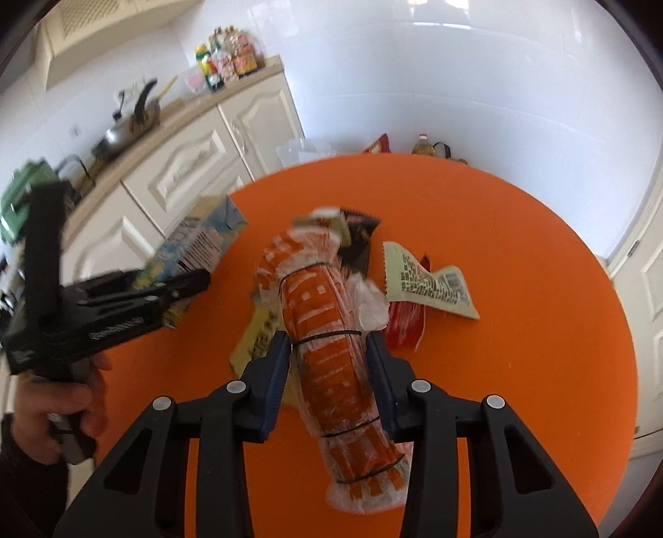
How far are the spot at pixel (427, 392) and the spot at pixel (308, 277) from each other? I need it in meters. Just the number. 0.07
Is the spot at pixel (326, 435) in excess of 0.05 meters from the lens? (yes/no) Yes
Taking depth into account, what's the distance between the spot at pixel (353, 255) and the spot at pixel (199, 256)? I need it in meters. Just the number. 0.12
